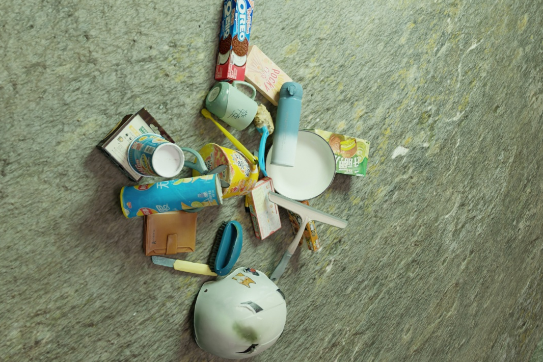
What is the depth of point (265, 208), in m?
1.243
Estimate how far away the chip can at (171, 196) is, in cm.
101.7
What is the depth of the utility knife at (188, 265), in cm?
115.2
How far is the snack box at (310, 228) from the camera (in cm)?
132.8
